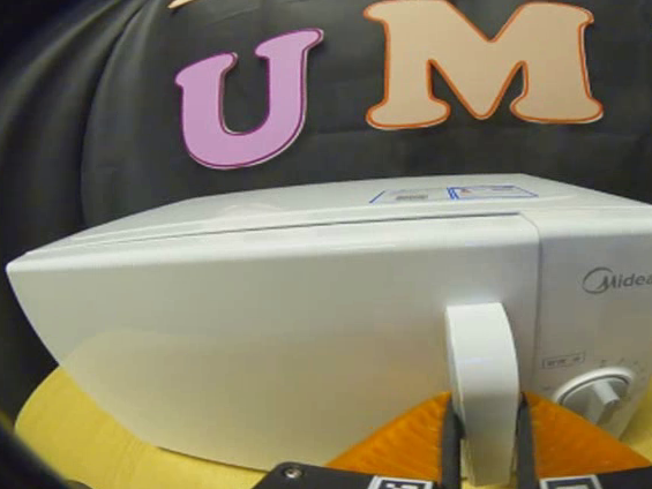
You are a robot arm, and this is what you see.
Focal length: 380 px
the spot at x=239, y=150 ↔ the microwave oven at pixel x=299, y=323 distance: 20 inches
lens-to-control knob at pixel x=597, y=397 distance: 4 inches
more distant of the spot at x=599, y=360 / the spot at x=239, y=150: the spot at x=239, y=150
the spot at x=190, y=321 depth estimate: 6 inches
